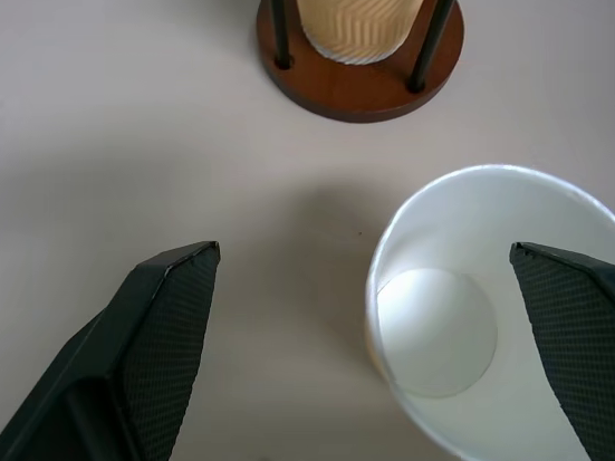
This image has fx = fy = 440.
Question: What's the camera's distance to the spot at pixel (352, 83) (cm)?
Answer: 21.5 cm

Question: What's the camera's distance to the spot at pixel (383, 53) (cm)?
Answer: 21.3 cm

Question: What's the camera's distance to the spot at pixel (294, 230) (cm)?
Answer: 20.2 cm

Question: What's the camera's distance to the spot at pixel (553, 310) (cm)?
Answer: 8.7 cm

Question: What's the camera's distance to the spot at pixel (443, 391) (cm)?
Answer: 18.4 cm

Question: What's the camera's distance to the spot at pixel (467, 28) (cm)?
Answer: 23.3 cm

